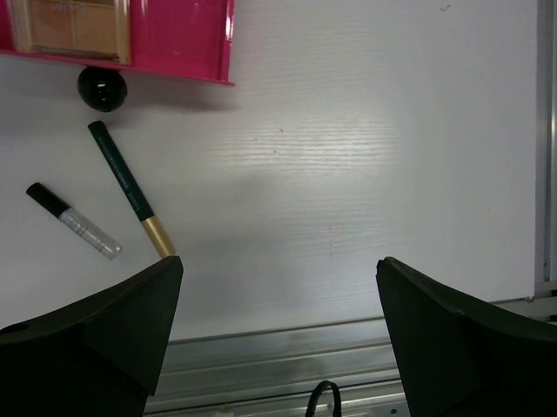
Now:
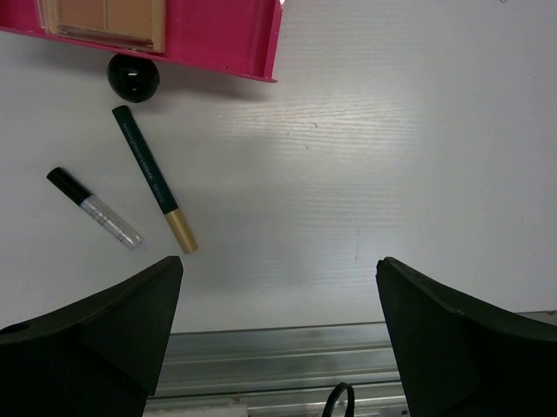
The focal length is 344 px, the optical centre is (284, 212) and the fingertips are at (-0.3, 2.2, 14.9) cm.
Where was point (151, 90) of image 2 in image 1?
[119, 99]
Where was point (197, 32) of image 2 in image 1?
[160, 47]
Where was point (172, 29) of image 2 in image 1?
[136, 45]
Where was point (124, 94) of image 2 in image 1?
[94, 104]
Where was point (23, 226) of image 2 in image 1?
[3, 241]
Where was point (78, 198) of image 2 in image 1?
[57, 211]
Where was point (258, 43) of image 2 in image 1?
[215, 53]
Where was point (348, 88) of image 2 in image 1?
[309, 93]
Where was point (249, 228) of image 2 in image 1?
[225, 233]
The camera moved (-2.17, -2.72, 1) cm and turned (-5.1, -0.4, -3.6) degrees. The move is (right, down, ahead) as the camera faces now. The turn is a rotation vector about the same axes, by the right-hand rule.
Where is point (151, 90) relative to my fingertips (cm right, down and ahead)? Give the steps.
Same point in image 1: (119, 99)
Lens distortion: small
Without the rotation = (119, 99) rotated by (5.1, 0.4, 3.6) degrees = (125, 54)
Shift in y = 54 − 90 = -36 px
Pixels from centre = 54 − 212 = -158 px
Depth = (focal length × move down − pixels from centre × move ahead) / shift = (344 × (-2.72) − (-158) × 1) / (-36) = (-935.68 − (-158)) / (-36) = -777.68 / (-36) = 21.6 cm
Right of the camera ≈ -8.5 cm
Down from the camera ≈ -7.8 cm
Offset = (right, down, depth) − fingertips = (-8.5, -7.8, 21.6) − (-0.3, 2.2, 14.9) = (-8.2, -10.0, 6.7) cm
Is that point where the fingertips would close? no
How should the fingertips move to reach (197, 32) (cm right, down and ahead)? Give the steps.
Same point in image 1: (160, 47)
Lens distortion: small
Without the rotation = (160, 47) rotated by (5.1, 0.4, 3.6) degrees = (169, 0)
Shift in y = 0 − 32 = -32 px
Pixels from centre = 0 − 212 = -212 px
Depth = (focal length × move down − pixels from centre × move ahead) / shift = (344 × (-2.72) − (-212) × 1) / (-32) = (-935.68 − (-212)) / (-32) = -723.68 / (-32) = 22.6 cm
Right of the camera ≈ -5.8 cm
Down from the camera ≈ -12.0 cm
Offset = (right, down, depth) − fingertips = (-5.8, -12.0, 22.6) − (-0.3, 2.2, 14.9) = (-5.5, -14.2, 7.7) cm
Is that point where the fingertips would close? no
